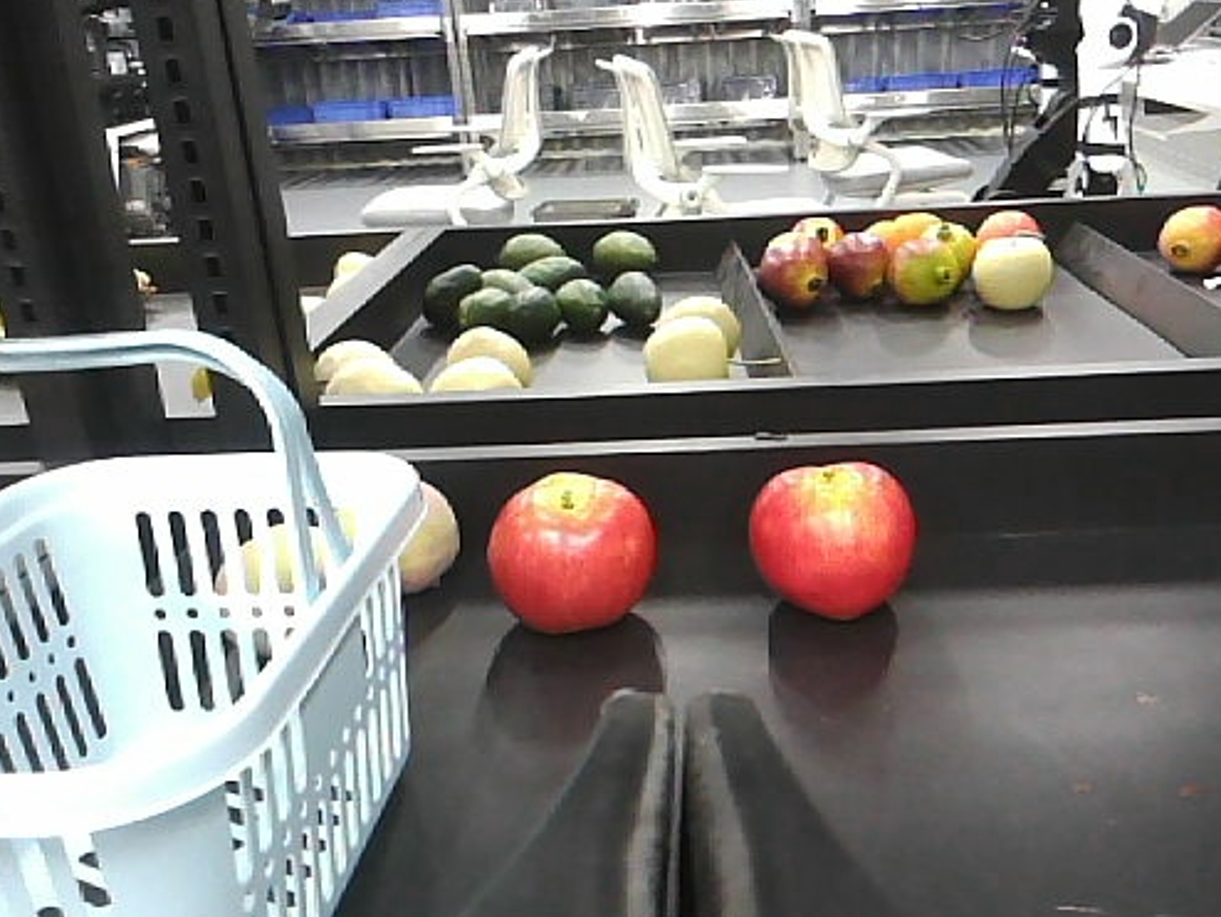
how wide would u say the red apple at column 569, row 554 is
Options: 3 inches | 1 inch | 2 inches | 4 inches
4 inches
